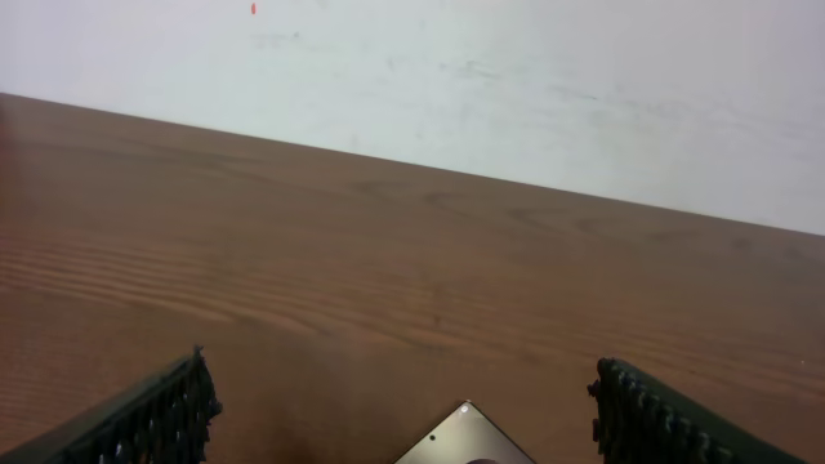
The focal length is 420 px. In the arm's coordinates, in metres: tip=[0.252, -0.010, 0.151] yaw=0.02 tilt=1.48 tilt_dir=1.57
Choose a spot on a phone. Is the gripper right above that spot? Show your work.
Phone: at (465, 440)
Where the gripper would land: below the image
Offset right in the image ≈ 0.060 m
Offset up in the image ≈ 0.085 m
Image right, in the arm's axes = (cos(yaw), sin(yaw)) = (cos(0.02), sin(0.02)) = (1.000, 0.020)
Image up, in the arm's axes = (-sin(yaw), cos(yaw)) = (-0.020, 1.000)
Move = offset right · image right + offset up · image up = 0.060 · (1.000, 0.020) + 0.085 · (-0.020, 1.000) = (0.058, 0.086) m
Goal = tip + move = (0.252, -0.010) + (0.058, 0.086) = (0.310, 0.076) m
Length of the move = √(0.058² + 0.086²) = 0.104 m
Lined up (within 0.02 m)? 0.104 ≥ 0.02, so no
